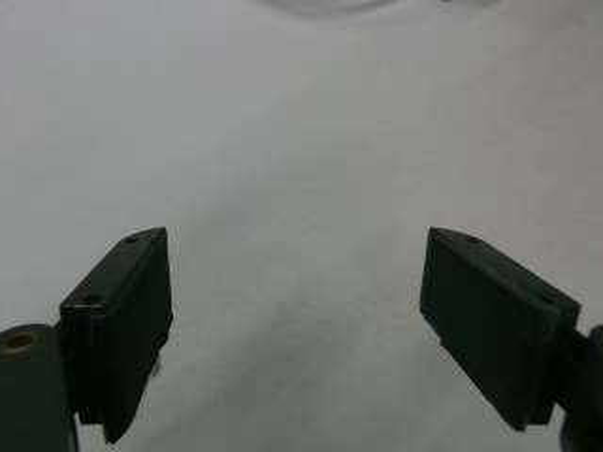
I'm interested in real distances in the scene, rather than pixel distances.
Going straight from the spot at 479,34 to the spot at 25,187 covers 0.224 m.
The depth of the spot at 479,34 exceeds that of the spot at 571,292 by 0.065 m.
In this image, the depth of the spot at 223,272 is roughly 0.147 m.
From the viewpoint of this photo, the spot at 172,136 is 0.180 m away.
From the lens, the spot at 25,187 is about 0.170 m away.
Given the spot at 492,277 and the spot at 462,164, the farther one from the lens is the spot at 462,164.
